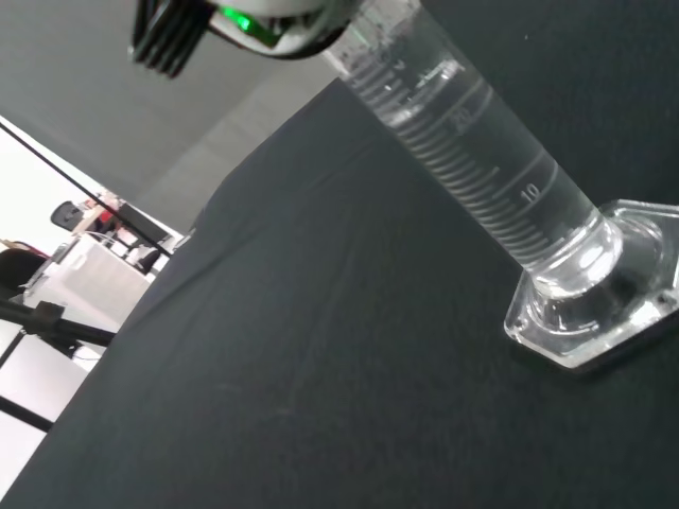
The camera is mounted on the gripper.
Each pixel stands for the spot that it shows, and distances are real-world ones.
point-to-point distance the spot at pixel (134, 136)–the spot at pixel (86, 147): 18.7 centimeters
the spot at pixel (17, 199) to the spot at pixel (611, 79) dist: 664.4 centimeters
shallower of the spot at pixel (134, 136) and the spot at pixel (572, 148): the spot at pixel (572, 148)
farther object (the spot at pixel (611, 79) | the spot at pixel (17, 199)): the spot at pixel (17, 199)
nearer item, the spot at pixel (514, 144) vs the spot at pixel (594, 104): the spot at pixel (514, 144)
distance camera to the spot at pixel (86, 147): 215.8 centimeters
